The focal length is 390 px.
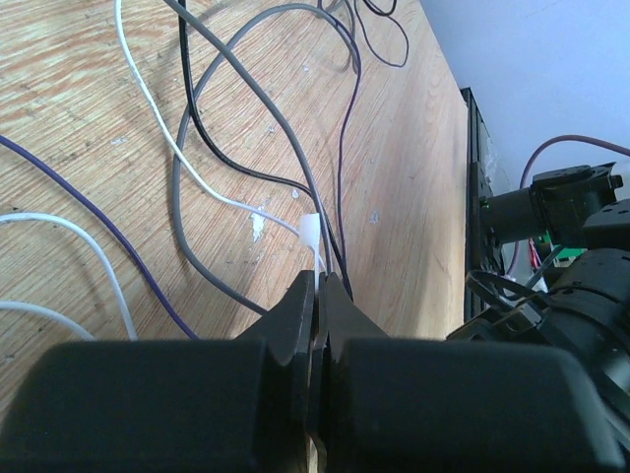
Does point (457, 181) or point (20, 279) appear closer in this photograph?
point (20, 279)

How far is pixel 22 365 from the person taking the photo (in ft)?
0.311

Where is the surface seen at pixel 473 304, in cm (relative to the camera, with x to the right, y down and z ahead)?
(16.3, 6.8, 39.4)

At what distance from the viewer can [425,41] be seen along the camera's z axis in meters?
0.516

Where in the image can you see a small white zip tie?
[311,236]

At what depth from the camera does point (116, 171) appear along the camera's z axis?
0.127 meters

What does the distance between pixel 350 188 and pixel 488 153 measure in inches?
20.29

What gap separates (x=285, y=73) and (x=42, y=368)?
8.58 inches

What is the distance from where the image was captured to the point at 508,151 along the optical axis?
0.751m

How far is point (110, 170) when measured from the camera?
125 millimetres

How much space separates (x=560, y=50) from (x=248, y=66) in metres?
0.626

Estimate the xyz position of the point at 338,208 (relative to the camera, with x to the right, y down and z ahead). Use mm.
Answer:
(14, -18, 234)

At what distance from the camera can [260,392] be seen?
1.41 inches

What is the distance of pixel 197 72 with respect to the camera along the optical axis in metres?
0.168

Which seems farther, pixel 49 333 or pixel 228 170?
pixel 228 170

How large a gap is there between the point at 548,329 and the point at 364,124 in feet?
0.620

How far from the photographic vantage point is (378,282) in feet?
0.831
